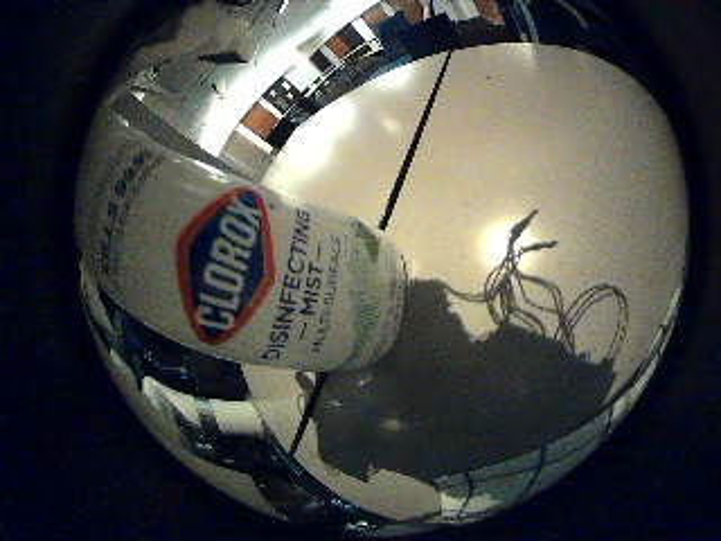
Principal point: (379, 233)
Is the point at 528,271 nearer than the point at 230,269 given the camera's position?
No

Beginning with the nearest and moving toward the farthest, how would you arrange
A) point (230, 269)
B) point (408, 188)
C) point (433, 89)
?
point (230, 269)
point (408, 188)
point (433, 89)

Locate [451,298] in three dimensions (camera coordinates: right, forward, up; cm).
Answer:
(4.8, 10.3, -4.7)

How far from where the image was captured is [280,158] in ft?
2.195

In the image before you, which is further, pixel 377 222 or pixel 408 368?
pixel 377 222

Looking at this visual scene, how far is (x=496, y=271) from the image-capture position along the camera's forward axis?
0.307 ft

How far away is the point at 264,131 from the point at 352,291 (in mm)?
5755

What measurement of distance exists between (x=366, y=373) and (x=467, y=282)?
4.17 inches

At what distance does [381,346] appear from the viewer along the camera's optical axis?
85 millimetres

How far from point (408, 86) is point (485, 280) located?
0.361m

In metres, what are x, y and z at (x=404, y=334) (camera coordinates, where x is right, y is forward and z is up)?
(0.017, 0.109, -0.076)

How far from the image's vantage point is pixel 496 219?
10.6 cm

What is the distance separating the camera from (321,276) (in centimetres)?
6.1

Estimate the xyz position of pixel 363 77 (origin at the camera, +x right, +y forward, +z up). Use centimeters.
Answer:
(-41.7, 329.3, 374.6)

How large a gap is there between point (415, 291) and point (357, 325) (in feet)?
0.201

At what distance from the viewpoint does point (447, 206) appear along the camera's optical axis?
13.3 centimetres

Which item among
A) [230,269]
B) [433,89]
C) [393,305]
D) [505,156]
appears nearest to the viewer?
[230,269]

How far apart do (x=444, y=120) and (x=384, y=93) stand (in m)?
0.237

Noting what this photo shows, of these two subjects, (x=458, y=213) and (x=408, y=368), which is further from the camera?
(x=458, y=213)

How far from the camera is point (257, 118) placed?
139.31 inches

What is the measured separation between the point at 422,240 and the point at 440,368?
95 mm

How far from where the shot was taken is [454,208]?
0.422ft

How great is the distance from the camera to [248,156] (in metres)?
3.096
